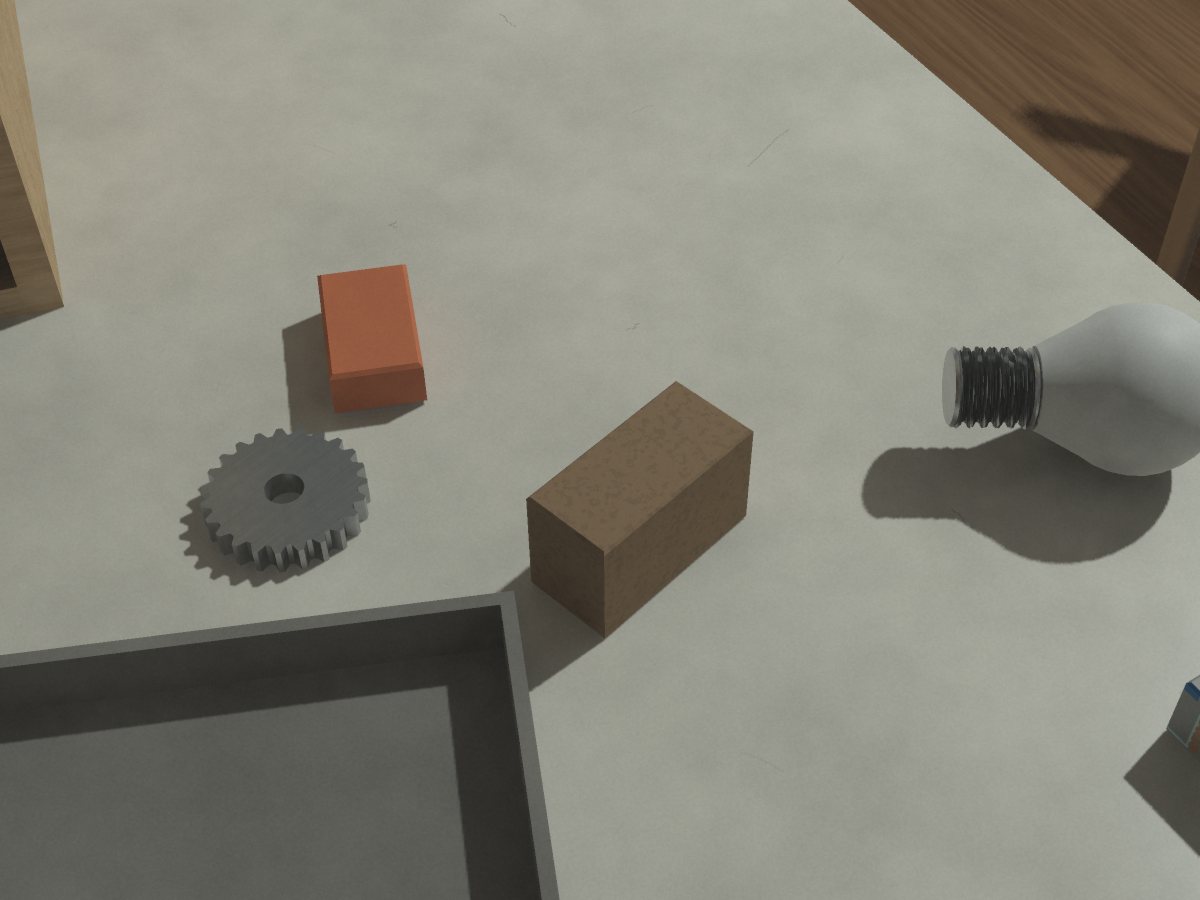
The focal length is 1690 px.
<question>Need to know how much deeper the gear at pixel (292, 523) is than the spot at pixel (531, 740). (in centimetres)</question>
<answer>6.9</answer>
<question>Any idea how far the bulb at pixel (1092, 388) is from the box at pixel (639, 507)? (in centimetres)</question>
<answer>14.3</answer>
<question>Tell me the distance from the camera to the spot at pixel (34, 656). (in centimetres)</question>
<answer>46.1</answer>
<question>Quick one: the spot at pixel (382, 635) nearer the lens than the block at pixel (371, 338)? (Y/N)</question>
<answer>Y</answer>
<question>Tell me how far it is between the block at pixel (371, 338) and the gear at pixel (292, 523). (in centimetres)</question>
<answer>7.4</answer>
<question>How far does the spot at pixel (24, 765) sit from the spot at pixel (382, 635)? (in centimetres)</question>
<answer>10.3</answer>
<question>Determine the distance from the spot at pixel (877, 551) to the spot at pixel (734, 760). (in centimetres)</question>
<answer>8.7</answer>
